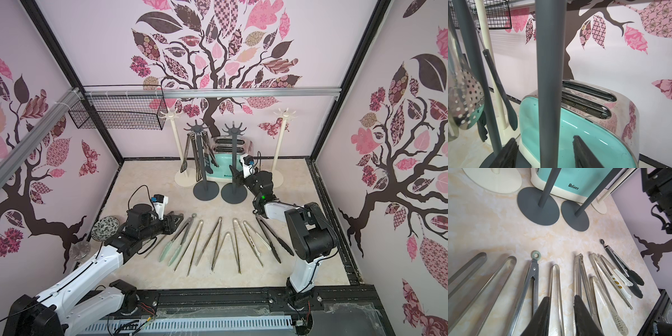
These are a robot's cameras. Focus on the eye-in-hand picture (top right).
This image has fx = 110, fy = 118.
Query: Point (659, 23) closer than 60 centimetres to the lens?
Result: yes
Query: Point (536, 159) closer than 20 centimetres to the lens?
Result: no
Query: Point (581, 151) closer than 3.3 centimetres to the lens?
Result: no
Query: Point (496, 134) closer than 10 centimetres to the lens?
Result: no
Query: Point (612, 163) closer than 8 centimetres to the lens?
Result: no
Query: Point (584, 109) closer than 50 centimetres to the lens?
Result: yes
